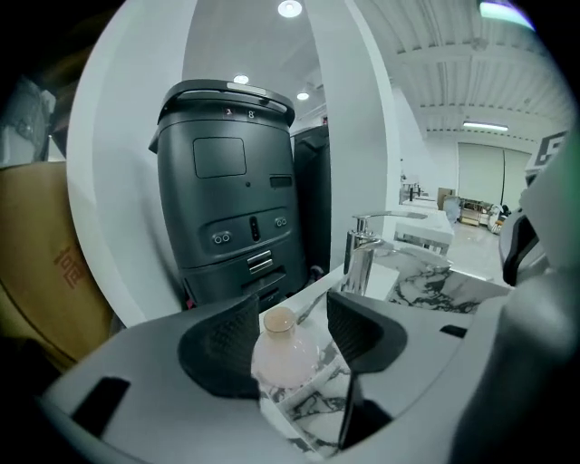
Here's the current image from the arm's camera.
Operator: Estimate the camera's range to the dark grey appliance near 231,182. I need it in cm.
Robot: About 40.4 centimetres from the camera.
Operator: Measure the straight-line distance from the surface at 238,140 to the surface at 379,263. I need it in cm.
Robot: Estimated: 57.3 centimetres.
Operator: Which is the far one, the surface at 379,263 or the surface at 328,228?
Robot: The surface at 328,228.
